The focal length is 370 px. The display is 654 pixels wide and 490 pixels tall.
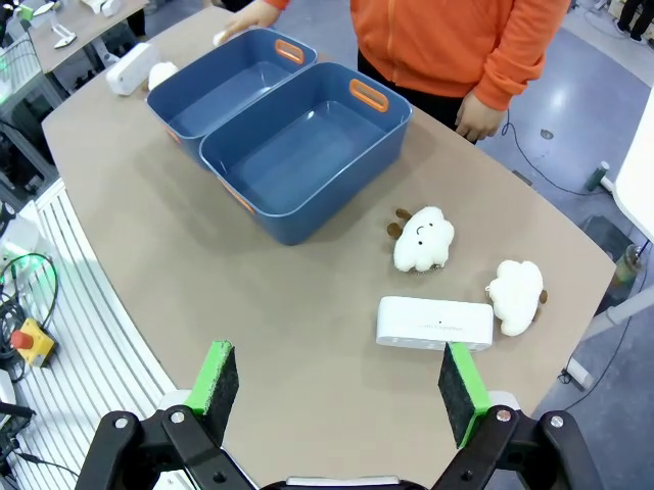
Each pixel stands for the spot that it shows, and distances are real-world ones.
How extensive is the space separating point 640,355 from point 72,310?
204.7cm

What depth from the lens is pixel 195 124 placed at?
652 millimetres

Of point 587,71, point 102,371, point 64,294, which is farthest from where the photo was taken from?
point 587,71

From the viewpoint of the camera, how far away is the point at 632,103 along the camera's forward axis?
1839 mm

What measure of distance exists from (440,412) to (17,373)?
0.852 metres

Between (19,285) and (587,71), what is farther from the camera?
(587,71)

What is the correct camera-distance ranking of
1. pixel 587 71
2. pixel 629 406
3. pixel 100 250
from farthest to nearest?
pixel 587 71 > pixel 629 406 > pixel 100 250

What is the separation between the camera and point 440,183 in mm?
559

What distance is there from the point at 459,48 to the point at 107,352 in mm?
869

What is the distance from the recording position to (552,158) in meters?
1.655

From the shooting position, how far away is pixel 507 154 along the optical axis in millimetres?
1683

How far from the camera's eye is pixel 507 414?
0.290 feet

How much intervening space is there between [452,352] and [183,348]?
0.437 m

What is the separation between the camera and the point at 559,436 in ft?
0.251

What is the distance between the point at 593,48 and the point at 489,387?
10.482 feet

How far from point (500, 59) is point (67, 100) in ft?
3.370

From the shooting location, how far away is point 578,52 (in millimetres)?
2103

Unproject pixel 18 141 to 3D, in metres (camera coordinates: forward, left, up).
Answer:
(1.366, 1.585, 0.566)

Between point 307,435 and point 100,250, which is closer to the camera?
point 307,435

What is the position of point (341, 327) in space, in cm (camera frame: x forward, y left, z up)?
(47.3, -1.8, -9.8)

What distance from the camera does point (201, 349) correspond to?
471 mm

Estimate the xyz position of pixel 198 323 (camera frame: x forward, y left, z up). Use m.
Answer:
(0.489, 0.179, -0.099)

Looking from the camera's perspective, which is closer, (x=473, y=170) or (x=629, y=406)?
(x=473, y=170)
